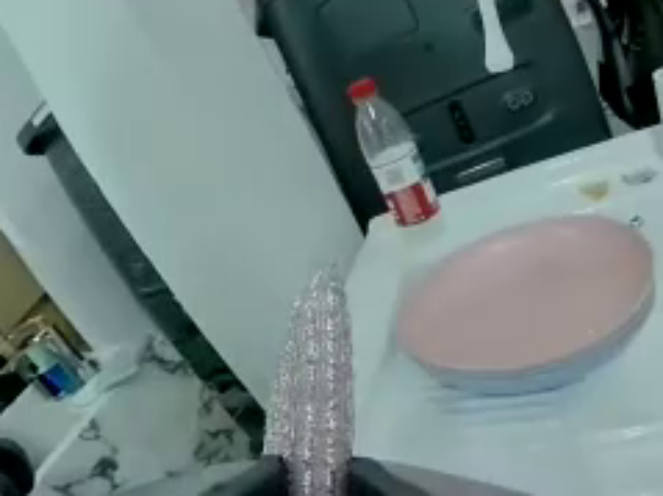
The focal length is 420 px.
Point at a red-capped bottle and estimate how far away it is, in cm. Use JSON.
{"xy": [378, 159], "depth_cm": 50.9}
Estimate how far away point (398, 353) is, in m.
0.411
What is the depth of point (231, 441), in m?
0.743
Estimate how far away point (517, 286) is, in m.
0.418
